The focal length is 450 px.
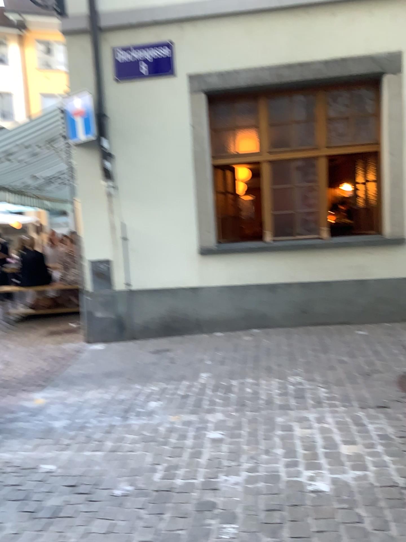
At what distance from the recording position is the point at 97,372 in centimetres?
459

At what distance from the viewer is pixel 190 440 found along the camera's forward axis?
2.92 metres

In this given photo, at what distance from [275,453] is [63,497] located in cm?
120

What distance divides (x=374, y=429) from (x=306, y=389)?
2.63 ft

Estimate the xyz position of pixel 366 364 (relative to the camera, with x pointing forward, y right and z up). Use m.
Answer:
(4.02, 1.46, -0.88)

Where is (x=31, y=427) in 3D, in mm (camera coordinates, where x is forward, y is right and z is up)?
(3418, -1294, -1234)

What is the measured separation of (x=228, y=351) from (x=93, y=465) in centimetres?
236

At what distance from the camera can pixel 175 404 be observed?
357 centimetres

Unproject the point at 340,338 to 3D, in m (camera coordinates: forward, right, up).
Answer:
(4.87, 1.50, -0.80)

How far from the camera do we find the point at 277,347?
4809mm

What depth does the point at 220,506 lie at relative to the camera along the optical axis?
219cm

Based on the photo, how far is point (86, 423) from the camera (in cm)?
338

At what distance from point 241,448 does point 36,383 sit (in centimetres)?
255

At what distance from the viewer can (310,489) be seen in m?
2.26

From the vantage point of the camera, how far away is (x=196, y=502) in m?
2.25

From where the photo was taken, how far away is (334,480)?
231cm
